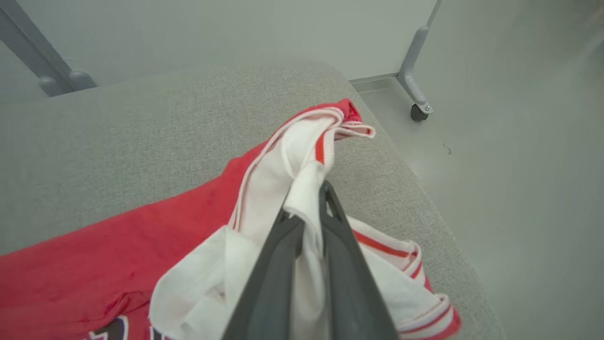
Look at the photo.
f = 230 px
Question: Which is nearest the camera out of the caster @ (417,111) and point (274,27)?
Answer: point (274,27)

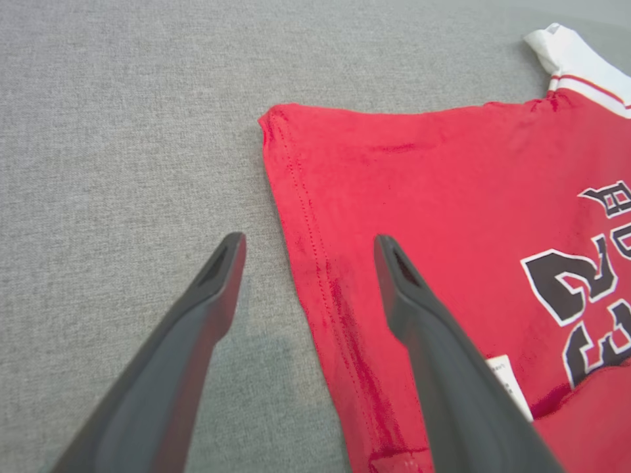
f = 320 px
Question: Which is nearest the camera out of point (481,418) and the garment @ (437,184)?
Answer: point (481,418)

